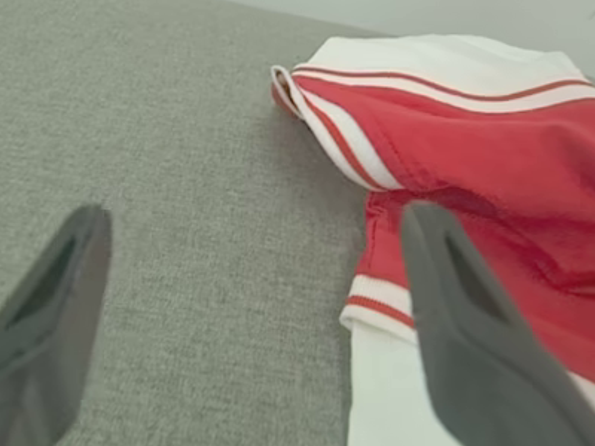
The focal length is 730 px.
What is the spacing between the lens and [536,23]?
0.646 m

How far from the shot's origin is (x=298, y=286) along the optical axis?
0.797ft

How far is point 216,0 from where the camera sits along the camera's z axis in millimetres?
443

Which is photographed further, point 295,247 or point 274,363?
point 295,247

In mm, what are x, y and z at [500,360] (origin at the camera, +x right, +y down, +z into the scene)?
(22, 15, 80)

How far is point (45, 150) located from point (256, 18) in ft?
0.638

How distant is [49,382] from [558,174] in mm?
212

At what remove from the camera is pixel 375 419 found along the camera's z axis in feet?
0.671

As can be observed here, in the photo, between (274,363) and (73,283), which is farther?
(274,363)

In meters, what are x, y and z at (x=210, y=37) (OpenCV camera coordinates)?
(-0.046, -0.100, 0.386)

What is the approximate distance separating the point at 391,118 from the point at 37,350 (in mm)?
197

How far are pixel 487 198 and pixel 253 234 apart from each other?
0.267 ft

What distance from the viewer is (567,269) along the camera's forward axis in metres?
0.254

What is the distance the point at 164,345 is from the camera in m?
0.215

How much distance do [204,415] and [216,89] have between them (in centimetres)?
17.7

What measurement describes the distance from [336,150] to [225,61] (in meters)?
0.131

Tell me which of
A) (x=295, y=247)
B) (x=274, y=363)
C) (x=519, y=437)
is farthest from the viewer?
(x=295, y=247)

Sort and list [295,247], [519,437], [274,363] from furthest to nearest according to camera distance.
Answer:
1. [295,247]
2. [274,363]
3. [519,437]

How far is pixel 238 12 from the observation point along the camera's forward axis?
0.435m

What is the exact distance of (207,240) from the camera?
25.1cm

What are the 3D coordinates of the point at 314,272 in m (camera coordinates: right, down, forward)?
(0.006, 0.017, 0.249)

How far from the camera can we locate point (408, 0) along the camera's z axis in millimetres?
638
